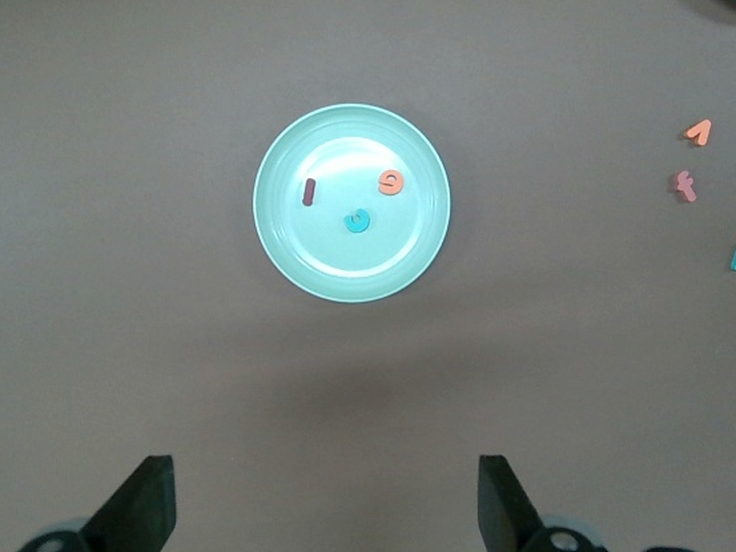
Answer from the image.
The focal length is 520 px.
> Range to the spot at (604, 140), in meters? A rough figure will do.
It's roughly 0.53 m from the lens.
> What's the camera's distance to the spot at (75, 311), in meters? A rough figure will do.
Maybe 0.55 m.
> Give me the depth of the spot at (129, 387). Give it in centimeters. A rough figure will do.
The camera is 57 cm from the spot at (129, 387).
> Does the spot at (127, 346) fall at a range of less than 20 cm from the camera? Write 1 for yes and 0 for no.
0
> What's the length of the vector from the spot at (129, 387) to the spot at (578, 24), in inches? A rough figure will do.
My estimate is 24 in.
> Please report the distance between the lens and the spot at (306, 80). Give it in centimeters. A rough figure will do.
Looks like 52 cm.
